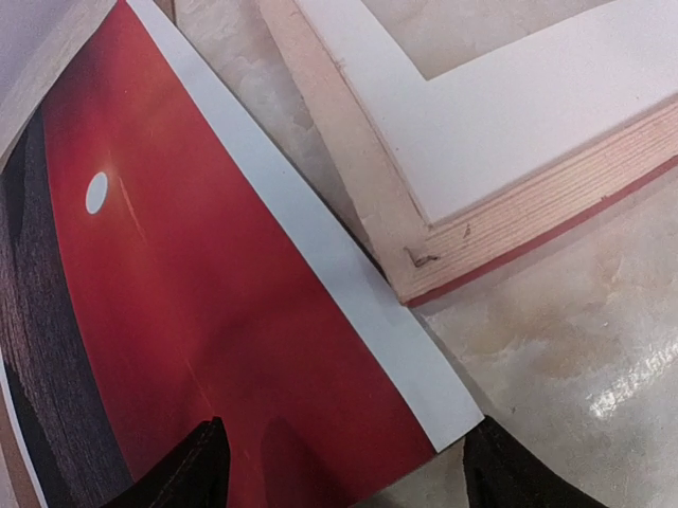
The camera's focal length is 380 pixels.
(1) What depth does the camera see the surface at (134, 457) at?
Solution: about 136 millimeters
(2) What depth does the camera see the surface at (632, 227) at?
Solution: about 92 millimeters
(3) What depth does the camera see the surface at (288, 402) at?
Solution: about 116 millimeters
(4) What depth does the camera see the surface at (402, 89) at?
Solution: about 124 millimeters
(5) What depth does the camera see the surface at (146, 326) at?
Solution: about 147 millimeters
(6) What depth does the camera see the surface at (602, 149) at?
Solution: about 84 millimeters
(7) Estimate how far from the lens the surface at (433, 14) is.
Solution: about 132 millimeters
